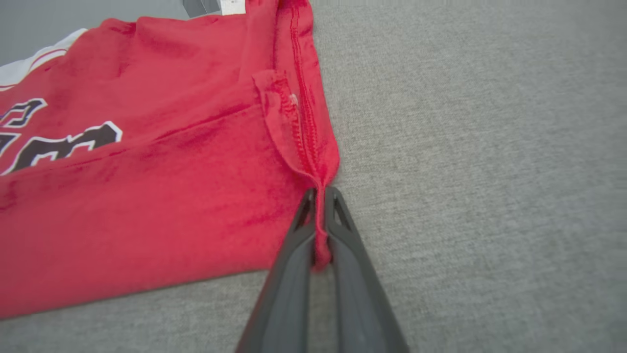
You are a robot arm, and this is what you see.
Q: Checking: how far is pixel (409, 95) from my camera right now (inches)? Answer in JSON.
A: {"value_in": 5.4}
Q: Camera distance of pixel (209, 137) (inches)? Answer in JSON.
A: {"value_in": 4.9}
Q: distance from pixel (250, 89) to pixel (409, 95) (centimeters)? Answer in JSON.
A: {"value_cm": 8.8}
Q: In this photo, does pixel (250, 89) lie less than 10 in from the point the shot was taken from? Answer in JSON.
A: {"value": true}
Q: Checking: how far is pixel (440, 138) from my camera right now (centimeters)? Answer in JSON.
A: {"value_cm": 11.8}
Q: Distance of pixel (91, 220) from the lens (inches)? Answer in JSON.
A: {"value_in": 4.5}
